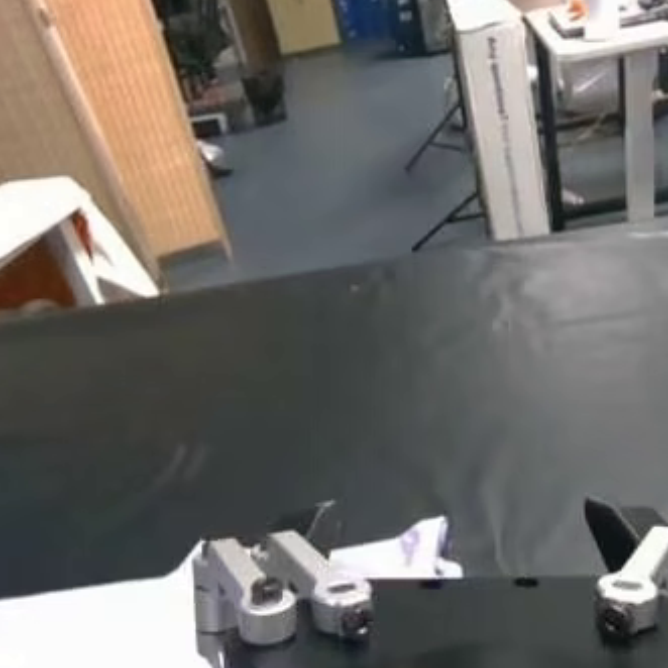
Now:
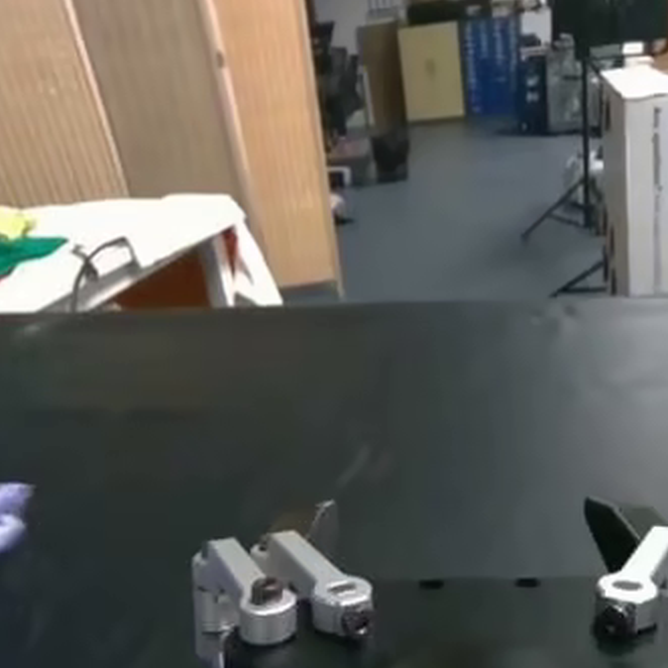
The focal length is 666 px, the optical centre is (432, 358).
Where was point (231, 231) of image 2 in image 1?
[78, 214]
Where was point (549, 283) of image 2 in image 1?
[435, 214]
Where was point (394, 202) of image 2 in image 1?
[274, 147]
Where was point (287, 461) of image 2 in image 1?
[106, 474]
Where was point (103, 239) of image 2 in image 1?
out of view
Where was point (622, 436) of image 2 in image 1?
[415, 403]
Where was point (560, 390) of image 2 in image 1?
[366, 362]
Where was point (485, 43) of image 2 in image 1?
out of view
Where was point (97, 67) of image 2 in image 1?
out of view
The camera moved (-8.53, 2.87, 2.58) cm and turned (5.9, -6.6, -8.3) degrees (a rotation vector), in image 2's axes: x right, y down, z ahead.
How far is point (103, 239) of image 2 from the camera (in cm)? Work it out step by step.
In image 1: out of view, so can't triangulate
Depth by eye ≈ 106.2 cm
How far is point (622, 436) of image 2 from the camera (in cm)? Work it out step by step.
In image 1: (415, 403)
Lens distortion: small
With the camera's turn undone = (415, 403) rotated by (-5.9, 6.6, 8.3) degrees = (480, 475)
Disparity in x = 480 − 622 = -142 px
Pixels from centre = 480 − 432 = 48 px
Depth = (focal length × move right − pixels from centre × move ahead) ÷ disparity = (666 × (-8.53) − 48 × 2.58) ÷ (-142) = (-5680.98 − 123.84) ÷ (-142) = -5804.82 ÷ (-142) = 40.9 cm
